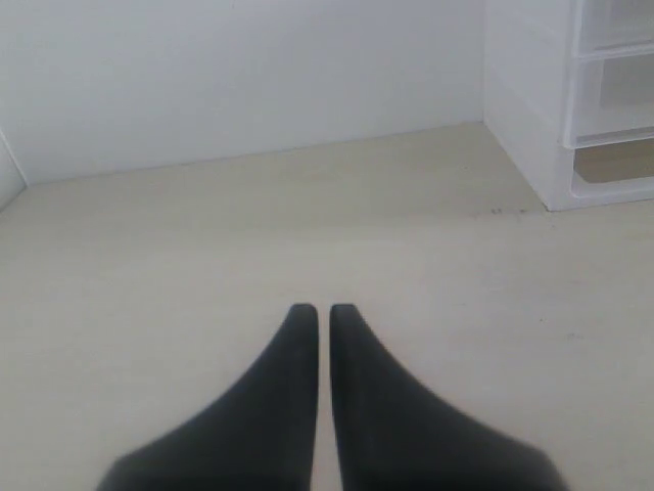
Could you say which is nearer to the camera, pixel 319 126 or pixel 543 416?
pixel 543 416

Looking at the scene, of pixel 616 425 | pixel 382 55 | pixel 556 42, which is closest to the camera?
pixel 616 425

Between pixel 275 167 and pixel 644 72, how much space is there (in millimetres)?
361

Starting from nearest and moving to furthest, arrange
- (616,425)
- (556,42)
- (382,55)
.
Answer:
(616,425)
(556,42)
(382,55)

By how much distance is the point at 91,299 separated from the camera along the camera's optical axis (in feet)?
1.359

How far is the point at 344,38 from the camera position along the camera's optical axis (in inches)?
21.79

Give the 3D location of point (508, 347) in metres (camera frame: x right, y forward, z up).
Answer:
(0.112, 0.311, -0.076)

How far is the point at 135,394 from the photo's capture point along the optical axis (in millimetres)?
320

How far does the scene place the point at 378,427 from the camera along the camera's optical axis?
6.3 cm

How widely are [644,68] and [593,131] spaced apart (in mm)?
56

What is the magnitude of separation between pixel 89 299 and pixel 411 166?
33.1 cm

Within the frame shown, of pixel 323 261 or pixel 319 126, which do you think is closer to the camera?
pixel 323 261

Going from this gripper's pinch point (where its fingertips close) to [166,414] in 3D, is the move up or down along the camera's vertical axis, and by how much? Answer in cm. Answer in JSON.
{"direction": "down", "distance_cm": 8.3}

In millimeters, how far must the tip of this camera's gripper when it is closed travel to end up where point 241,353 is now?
231

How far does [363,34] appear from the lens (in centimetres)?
55.2

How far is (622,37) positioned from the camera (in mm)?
367

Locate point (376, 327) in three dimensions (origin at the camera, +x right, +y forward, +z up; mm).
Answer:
(35, 340, -71)

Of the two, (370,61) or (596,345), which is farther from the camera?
(370,61)

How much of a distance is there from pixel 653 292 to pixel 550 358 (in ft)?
0.315

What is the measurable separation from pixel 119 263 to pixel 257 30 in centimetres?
28.5

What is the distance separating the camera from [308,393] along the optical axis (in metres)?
0.076

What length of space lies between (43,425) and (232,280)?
0.516 ft

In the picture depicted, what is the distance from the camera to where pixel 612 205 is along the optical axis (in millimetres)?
423

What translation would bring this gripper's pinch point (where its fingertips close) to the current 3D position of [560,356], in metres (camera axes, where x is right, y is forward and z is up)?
(0.137, 0.180, -0.047)

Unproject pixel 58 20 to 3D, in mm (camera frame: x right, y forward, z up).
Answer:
(-284, 542, 215)

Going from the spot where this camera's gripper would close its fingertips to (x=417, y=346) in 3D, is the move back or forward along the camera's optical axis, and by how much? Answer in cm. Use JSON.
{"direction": "forward", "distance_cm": 20.1}

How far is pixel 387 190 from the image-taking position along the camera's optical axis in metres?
0.496
